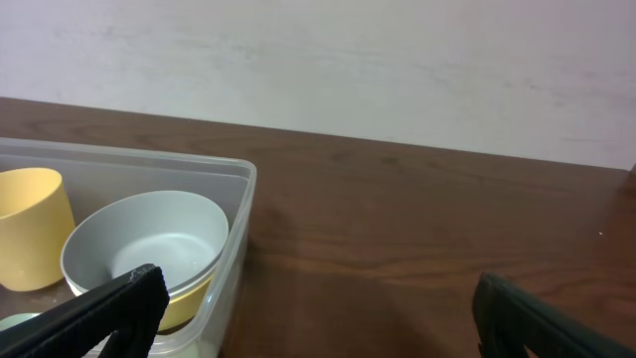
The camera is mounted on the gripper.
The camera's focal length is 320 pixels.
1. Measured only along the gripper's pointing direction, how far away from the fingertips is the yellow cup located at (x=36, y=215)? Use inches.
5.1 in
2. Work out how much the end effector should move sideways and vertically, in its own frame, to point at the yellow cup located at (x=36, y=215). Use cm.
left: 20.8 cm, down: 5.3 cm
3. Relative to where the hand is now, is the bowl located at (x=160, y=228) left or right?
left
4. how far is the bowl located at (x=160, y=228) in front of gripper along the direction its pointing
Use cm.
18.4 cm
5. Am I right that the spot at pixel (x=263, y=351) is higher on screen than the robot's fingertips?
no
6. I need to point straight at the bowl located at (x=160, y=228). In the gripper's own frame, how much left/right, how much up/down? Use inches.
left: 5.8 in, down: 3.9 in
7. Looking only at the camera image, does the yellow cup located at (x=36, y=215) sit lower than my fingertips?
no
